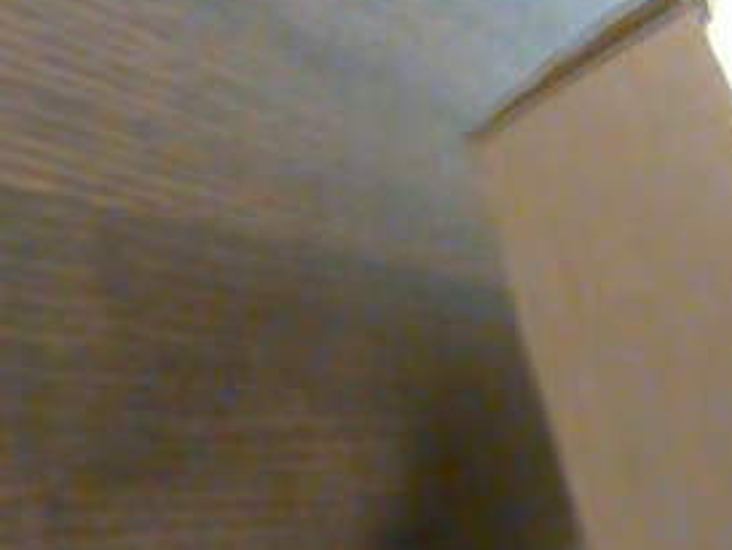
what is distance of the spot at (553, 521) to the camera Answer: 25.0 cm
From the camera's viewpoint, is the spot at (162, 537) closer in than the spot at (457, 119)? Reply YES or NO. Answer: YES
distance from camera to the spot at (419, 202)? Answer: 20.3 cm
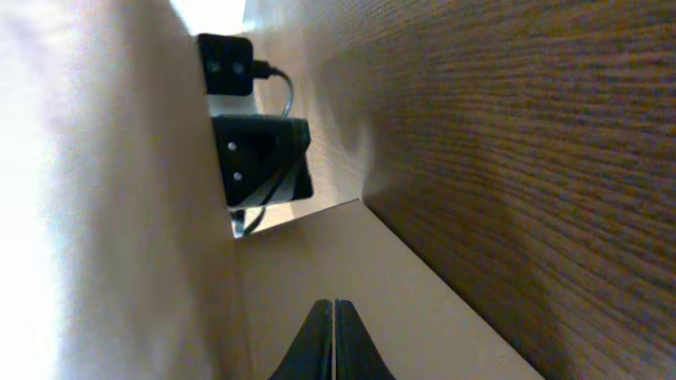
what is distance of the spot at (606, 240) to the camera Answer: 8.2 cm
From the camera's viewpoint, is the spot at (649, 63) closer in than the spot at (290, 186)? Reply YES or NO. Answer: YES
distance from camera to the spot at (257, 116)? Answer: 22.4 cm
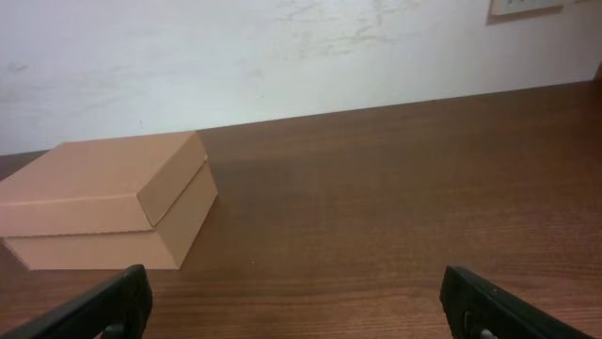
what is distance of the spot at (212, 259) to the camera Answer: 33.2 cm
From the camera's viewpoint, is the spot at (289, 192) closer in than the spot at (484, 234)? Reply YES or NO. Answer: NO
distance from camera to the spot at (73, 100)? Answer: 61.0 cm
